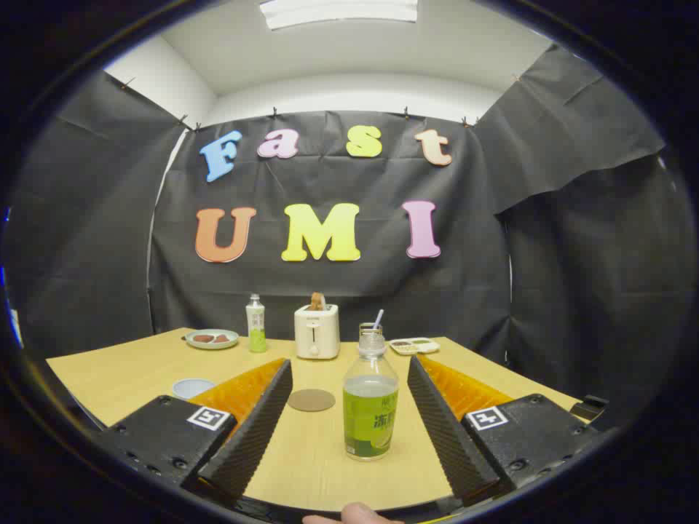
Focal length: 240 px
**What's the camera depth reading for the spot at x=526, y=189? Answer in a sentence.**
The depth is 69.0 centimeters.

**Out of the small tray at x=414, y=345 and the round brown coaster at x=311, y=399, which is closer in? Tell me briefly.**
Should be the round brown coaster.

**Judging from the image, how far is the round brown coaster at x=311, y=399 from the small tray at x=414, y=345? Tell me briefly.**
Roughly 45.6 centimeters.

**Tell me the distance from the camera to the white toaster at x=317, y=331. Tell me briefly.**
65.6 centimeters or so.

**Find the distance between the spot at x=266, y=237 and the camera. Answer in a sentence.**
The camera is 97.7 centimeters from the spot at x=266, y=237.

**depth of the spot at x=483, y=177
Tell me briefly.**
About 94.5 centimeters.

**Now find how far the spot at x=194, y=124 is from the white toaster at x=317, y=331. Tell me briefly.**
~177.7 centimeters

**Does the spot at x=347, y=343 lie farther from the camera than the spot at x=194, y=124? (yes/no)**
no

